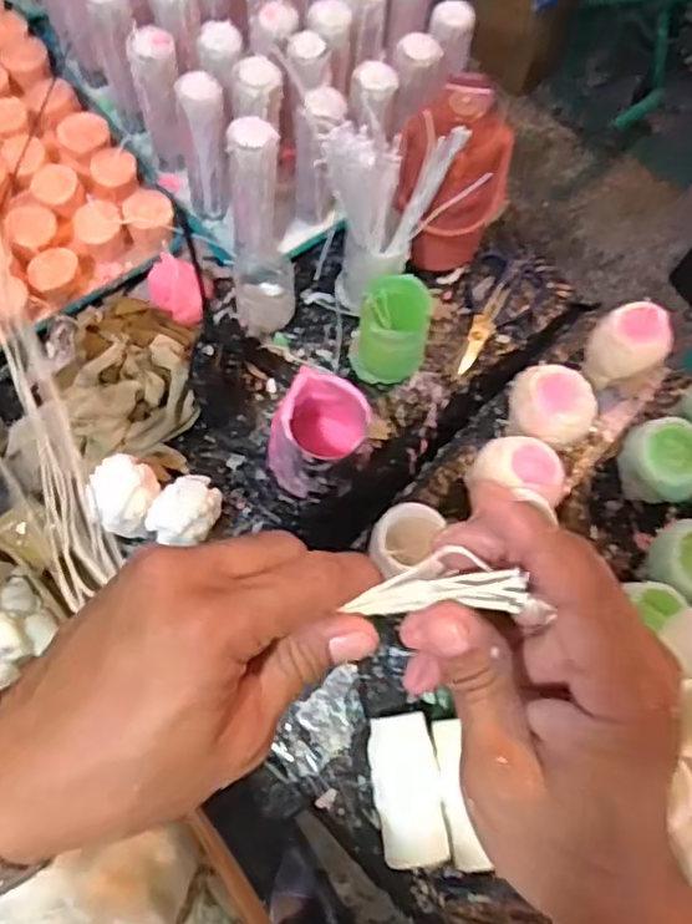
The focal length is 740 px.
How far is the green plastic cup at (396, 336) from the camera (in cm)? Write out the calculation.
Edges: (405, 273), (379, 385)
Physical size ≈ 11.7 cm
Size in pixels = √((405 - 379)² + (385 - 273)²) = 115 px
Depth = focal length × physical size / size in pixels = 740 × 11.7 / 115 = 75.3 cm
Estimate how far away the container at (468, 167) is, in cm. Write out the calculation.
Edges: (468, 72), (437, 274)
Physical size ≈ 21.0 cm
Size in pixels = √((468 - 437)² + (274 - 72)²) = 204 px
Depth = focal length × physical size / size in pixels = 740 × 21.0 / 204 = 76.2 cm
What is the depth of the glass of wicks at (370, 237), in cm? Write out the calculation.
Edges: (357, 128), (357, 314)
Physical size ≈ 18.4 cm
Size in pixels = 314 - 128 = 186 px
Depth = focal length × physical size / size in pixels = 740 × 18.4 / 186 = 73.2 cm
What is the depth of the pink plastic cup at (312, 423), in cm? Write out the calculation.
Edges: (347, 380), (283, 489)
Physical size ≈ 12.1 cm
Size in pixels = √((347 - 283)² + (489 - 380)²) = 126 px
Depth = focal length × physical size / size in pixels = 740 × 12.1 / 126 = 71.1 cm
